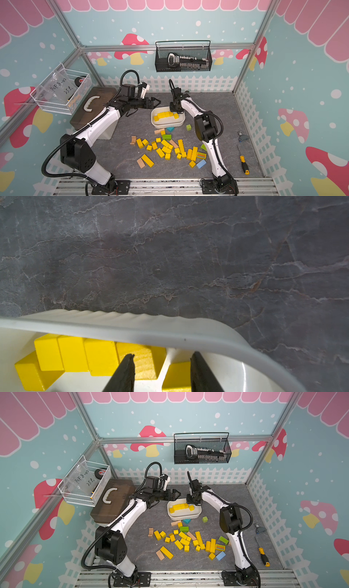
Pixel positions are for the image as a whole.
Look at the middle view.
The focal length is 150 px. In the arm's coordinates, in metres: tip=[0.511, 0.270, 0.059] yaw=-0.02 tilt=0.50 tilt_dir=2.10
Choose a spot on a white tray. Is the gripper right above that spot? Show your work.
White tray: at (136, 332)
Where the gripper would land: (174, 338)
Offset right in the image ≈ -0.007 m
Offset up in the image ≈ 0.028 m
Image right, in the arm's axes = (cos(yaw), sin(yaw)) = (cos(-0.02), sin(-0.02)) = (1.000, -0.020)
Image up, in the arm's axes = (-sin(yaw), cos(yaw)) = (0.020, 1.000)
Move = offset right * image right + offset up * image up = -0.007 * (1.000, -0.020) + 0.028 * (0.020, 1.000) = (-0.006, 0.028) m
Target = tip + move = (0.511, 0.270) + (-0.006, 0.028) = (0.505, 0.298) m
Distance to move = sqrt((-0.006)^2 + 0.028^2) = 0.029 m
Lined up (within 0.02 m)? 0.029 >= 0.02, so no
